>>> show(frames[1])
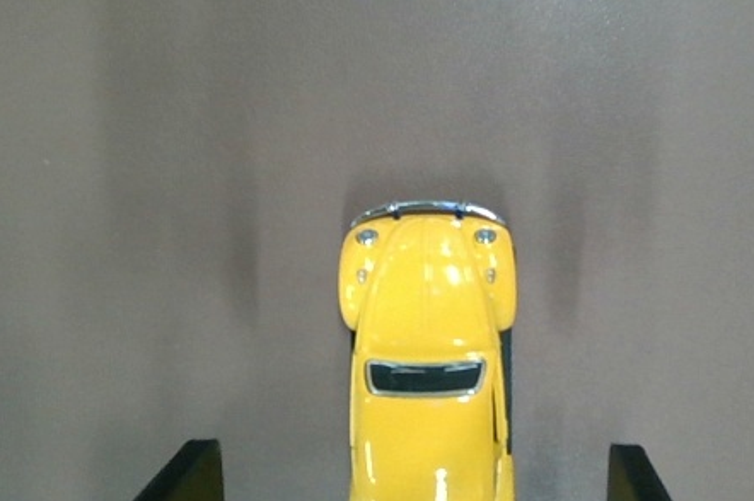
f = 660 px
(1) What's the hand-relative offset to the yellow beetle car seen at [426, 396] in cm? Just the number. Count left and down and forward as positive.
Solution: [-0.2, -1.7, -0.1]
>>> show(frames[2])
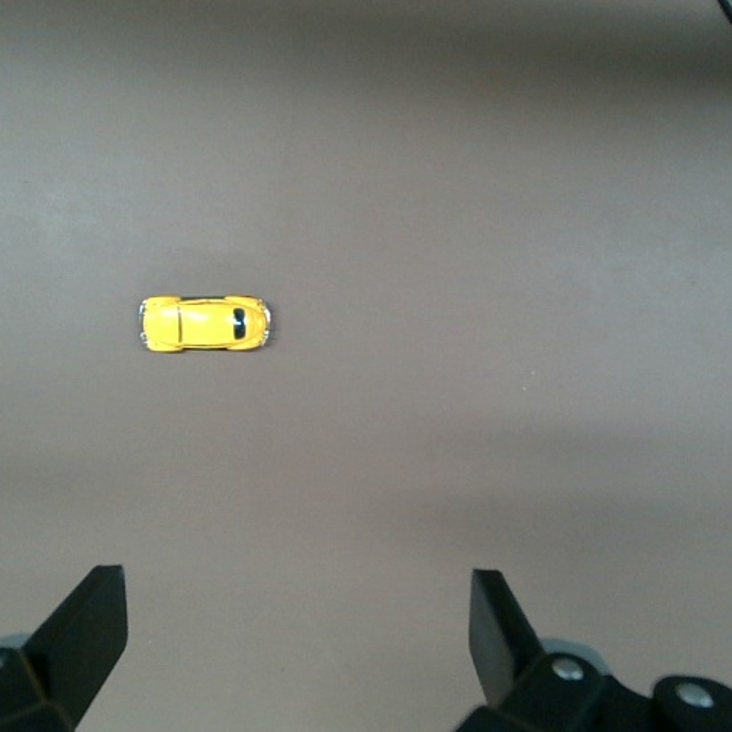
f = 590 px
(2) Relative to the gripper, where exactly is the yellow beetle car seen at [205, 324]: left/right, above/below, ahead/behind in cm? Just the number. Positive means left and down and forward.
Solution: [10.0, -5.8, 33.7]
